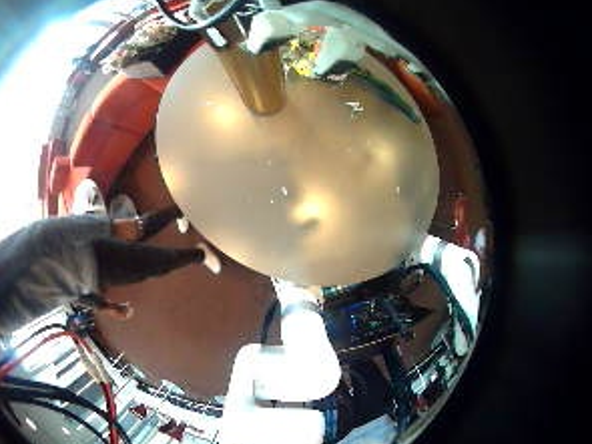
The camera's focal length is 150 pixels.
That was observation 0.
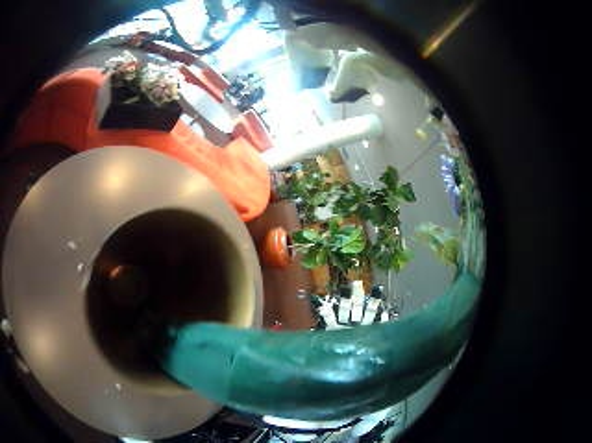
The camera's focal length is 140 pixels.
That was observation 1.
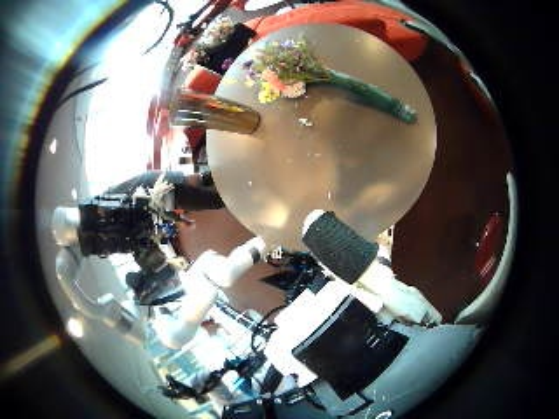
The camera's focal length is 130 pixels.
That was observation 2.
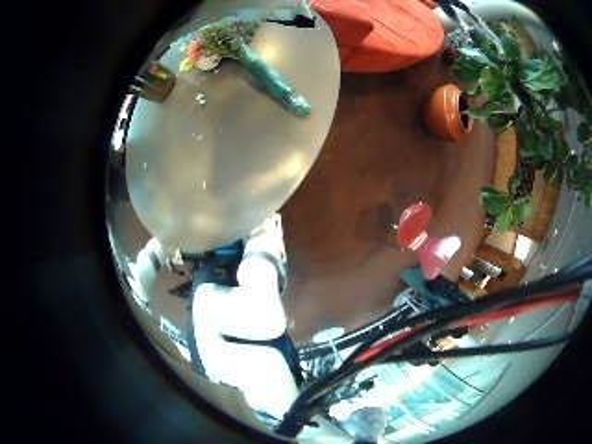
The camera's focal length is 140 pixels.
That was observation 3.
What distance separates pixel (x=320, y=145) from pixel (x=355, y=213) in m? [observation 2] 0.219
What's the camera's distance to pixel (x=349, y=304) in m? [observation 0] 0.480
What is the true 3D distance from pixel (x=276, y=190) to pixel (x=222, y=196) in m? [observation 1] 2.836
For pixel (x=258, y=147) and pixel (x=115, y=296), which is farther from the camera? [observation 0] pixel (x=115, y=296)
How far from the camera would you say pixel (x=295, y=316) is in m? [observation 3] 0.530
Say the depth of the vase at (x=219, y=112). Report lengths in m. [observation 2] 0.317
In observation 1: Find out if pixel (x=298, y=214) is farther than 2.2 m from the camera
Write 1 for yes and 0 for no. 1
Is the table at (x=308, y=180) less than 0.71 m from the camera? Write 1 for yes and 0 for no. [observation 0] 1
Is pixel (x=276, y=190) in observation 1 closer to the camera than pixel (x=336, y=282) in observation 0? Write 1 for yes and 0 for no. 0
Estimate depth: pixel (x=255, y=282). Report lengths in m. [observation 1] 0.632
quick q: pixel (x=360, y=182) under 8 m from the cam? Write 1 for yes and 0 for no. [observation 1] 1
